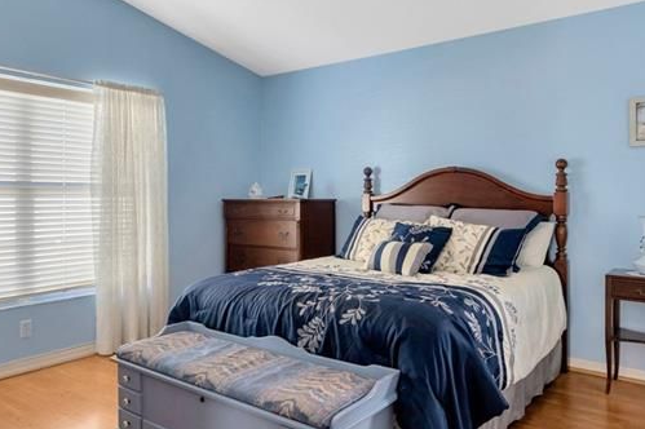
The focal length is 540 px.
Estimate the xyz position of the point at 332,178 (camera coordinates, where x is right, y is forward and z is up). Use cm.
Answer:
(8, 491, 32)

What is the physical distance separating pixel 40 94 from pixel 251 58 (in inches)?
75.5

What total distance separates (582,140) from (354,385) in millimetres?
2558

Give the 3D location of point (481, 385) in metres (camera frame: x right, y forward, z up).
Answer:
(0.63, 2.21, -0.69)

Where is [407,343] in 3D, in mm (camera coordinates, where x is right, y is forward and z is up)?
(329, 2140, -505)

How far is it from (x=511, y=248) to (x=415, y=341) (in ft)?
4.92

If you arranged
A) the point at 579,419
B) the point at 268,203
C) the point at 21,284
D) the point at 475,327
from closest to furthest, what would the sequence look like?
1. the point at 475,327
2. the point at 579,419
3. the point at 21,284
4. the point at 268,203

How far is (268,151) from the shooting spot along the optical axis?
17.7 ft

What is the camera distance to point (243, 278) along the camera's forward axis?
2980 millimetres

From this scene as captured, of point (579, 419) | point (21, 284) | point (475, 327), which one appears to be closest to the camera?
point (475, 327)

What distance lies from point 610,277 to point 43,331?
12.3 ft

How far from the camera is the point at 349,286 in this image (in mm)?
2724

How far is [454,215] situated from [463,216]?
77mm

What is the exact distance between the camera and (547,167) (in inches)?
149

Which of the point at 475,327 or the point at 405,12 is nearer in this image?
the point at 475,327

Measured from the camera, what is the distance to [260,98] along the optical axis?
5.43 m

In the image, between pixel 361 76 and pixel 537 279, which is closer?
pixel 537 279

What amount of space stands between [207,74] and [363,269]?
2.49 metres

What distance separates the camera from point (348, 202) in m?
4.82

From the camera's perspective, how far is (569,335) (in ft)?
12.2

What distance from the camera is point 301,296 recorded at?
2568 mm

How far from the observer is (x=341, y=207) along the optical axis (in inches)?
191

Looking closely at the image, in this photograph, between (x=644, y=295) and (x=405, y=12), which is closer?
(x=644, y=295)
